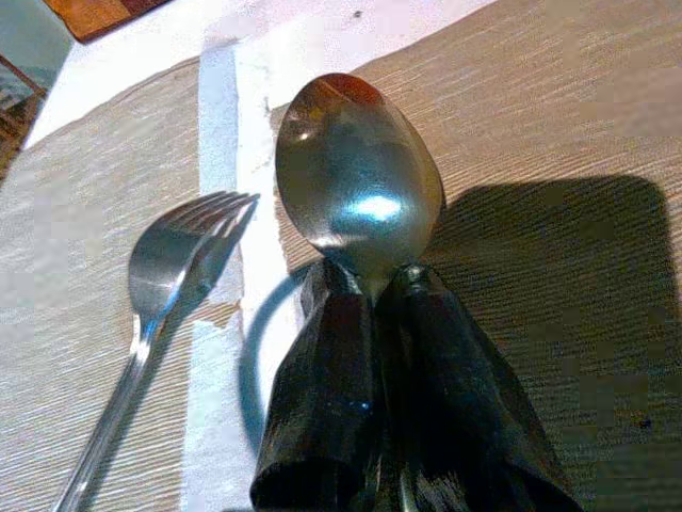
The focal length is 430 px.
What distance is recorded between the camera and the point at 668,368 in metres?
0.084

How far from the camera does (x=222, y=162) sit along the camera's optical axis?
0.173 metres

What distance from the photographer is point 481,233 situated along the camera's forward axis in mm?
111

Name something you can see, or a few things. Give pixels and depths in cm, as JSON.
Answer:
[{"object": "spoon", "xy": [358, 176], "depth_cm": 9.8}]

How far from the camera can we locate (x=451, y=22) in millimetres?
162

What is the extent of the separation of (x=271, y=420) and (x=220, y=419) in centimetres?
5.5

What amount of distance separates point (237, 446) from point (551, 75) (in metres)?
0.136

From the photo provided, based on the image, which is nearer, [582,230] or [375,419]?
[375,419]

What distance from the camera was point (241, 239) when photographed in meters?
0.144

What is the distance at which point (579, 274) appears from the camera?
99 millimetres

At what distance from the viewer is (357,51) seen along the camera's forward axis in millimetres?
179

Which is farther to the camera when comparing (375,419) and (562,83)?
(562,83)

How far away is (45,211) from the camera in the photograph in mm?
209

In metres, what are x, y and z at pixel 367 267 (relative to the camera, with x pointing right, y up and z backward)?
(0.006, -0.004, -0.101)

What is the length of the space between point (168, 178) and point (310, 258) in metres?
0.090

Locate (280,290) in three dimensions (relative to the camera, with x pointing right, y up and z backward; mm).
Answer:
(-18, -12, -126)

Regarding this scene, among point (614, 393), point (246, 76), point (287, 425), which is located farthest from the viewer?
point (246, 76)

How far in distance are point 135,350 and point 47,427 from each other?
3.8cm
